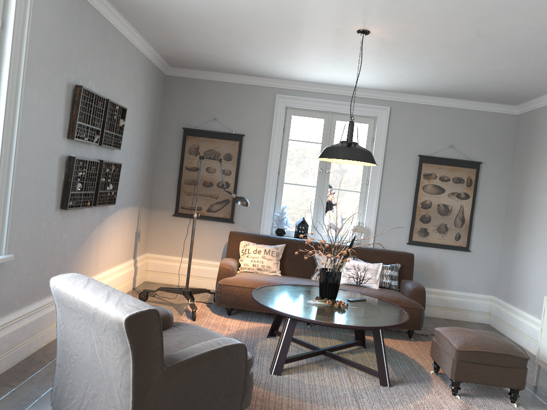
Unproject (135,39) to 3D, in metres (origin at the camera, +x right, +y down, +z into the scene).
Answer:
(-1.38, -1.62, 4.74)

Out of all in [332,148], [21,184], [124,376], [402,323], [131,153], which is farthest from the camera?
[131,153]

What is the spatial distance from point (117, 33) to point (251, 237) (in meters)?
2.54

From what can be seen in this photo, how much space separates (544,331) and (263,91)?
13.2ft

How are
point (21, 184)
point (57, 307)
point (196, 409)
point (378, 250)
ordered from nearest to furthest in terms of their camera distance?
1. point (196, 409)
2. point (57, 307)
3. point (21, 184)
4. point (378, 250)

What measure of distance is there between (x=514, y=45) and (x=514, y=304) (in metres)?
3.09

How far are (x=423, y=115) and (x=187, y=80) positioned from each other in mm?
3024

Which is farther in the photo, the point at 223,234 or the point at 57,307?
the point at 223,234

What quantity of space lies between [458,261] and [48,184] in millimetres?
4806

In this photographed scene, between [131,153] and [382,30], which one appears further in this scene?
[131,153]

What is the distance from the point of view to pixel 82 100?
3.65 metres

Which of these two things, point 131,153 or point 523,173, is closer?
point 131,153

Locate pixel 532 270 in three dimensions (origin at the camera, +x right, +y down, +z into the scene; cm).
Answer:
(282, 75, 515)

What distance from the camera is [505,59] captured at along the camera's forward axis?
415cm

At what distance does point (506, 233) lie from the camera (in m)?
5.87

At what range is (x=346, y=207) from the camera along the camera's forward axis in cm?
606

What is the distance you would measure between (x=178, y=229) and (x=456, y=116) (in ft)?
12.4

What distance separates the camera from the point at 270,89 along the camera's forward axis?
6002 millimetres

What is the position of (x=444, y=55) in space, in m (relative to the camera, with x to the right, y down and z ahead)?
(1.53, -1.31, 4.25)

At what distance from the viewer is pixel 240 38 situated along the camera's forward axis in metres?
4.46

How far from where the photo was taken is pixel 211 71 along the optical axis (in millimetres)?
5935

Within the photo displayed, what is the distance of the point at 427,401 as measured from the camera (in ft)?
11.0

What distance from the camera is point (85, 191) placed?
391 centimetres
